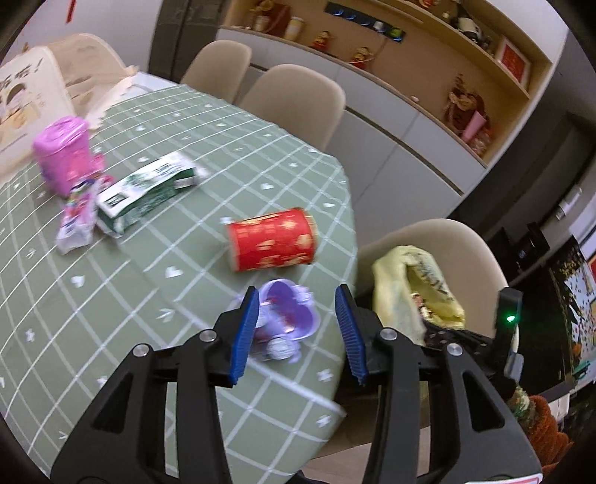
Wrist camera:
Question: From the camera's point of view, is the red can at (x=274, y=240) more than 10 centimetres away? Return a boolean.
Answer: True

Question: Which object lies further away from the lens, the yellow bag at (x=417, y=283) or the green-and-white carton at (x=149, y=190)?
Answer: The yellow bag

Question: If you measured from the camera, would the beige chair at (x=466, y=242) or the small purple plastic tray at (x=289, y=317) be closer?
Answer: The small purple plastic tray

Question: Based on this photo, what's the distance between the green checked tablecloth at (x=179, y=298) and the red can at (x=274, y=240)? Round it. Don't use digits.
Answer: Eleven centimetres

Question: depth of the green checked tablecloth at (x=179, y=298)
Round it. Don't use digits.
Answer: Twenty centimetres

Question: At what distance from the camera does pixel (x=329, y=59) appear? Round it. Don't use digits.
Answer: Eighty-four centimetres

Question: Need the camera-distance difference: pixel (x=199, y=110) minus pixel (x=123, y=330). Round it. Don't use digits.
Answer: Twenty-nine centimetres

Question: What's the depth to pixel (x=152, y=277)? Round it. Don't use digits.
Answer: Twenty centimetres

